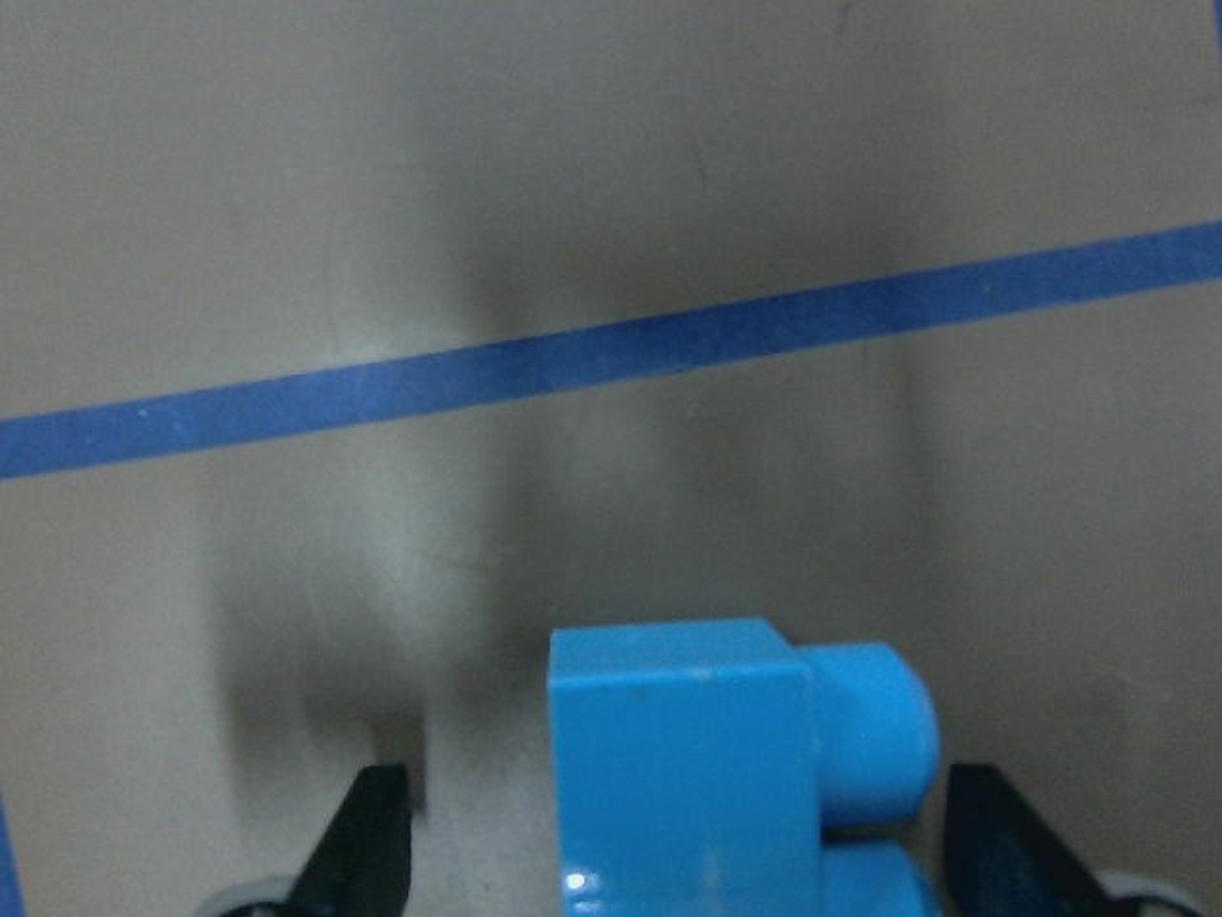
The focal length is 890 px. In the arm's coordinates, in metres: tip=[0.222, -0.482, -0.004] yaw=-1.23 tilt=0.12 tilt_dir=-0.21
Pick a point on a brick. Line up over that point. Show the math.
Brick: pixel (673, 749)
Going straight down, the gripper lands at: (684, 779)
Gap right in the picture ≈ -0.005 m
Gap up in the picture ≈ 0.018 m
Picture right, in the arm's axes = (cos(yaw), sin(yaw)) = (cos(-1.23), sin(-1.23)) = (0.334, -0.942)
Picture up, in the arm's axes = (-sin(yaw), cos(yaw)) = (0.942, 0.334)
Move = gap right × picture right + gap up × picture up = -0.005 × (0.334, -0.942) + 0.018 × (0.942, 0.334) = (0.015, 0.011) m
Target = tip + move = (0.222, -0.482) + (0.015, 0.011) = (0.237, -0.471) m
Length of the move = √(0.015² + 0.011²) = 0.019 m
Lined up to begin with (within 0.02 m)? 0.019 < 0.02, so yes
